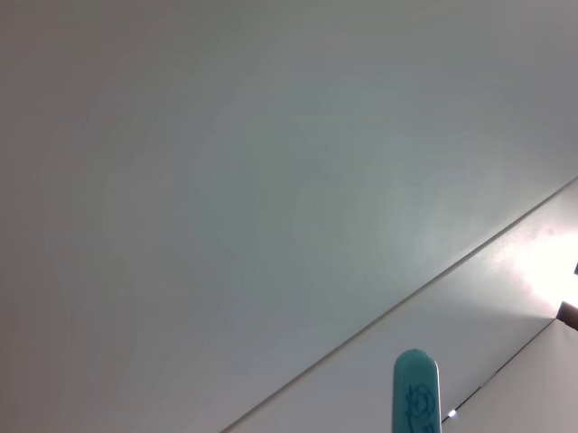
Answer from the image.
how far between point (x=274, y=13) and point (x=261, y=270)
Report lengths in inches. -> About 7.5 inches.
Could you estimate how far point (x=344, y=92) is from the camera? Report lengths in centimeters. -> It's roughly 39.9 centimeters from the lens.
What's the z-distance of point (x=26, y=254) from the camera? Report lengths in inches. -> Roughly 12.6 inches.
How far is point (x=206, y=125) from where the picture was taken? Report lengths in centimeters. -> 35.4 centimeters, roughly.
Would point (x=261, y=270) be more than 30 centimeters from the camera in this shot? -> Yes.
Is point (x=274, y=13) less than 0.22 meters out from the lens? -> No.
